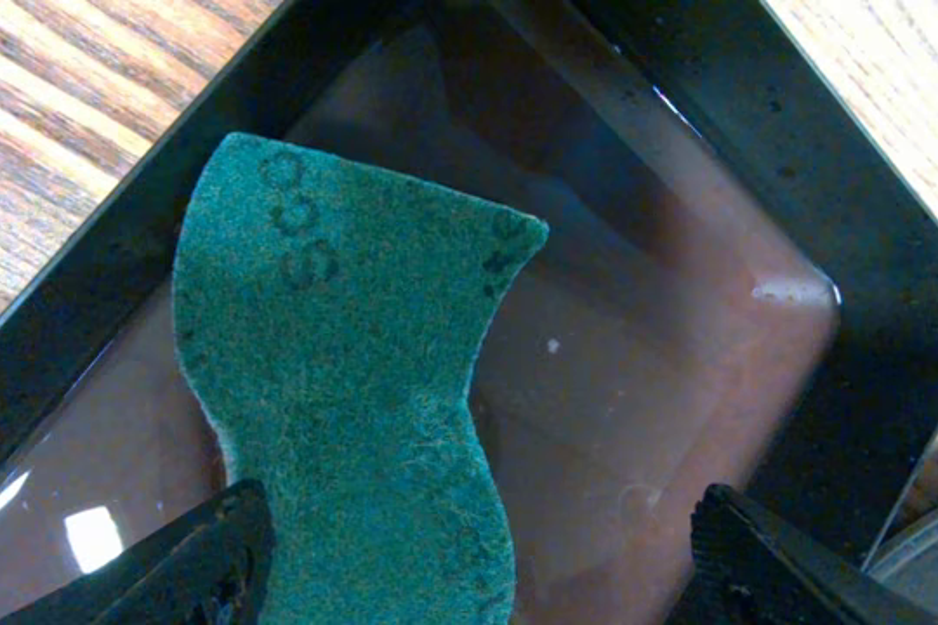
* **fingers to the teal sponge near (341, 363) forward along the gripper's axis:** 2.5 cm
* **fingers to the rectangular tray near (897, 313) forward along the gripper's axis:** 8.3 cm
* **lateral gap from the fingertips to the teal sponge near (341, 363):** 2.7 cm to the left
* **the rectangular tray near (897, 313) left-right relation to gripper:** Right
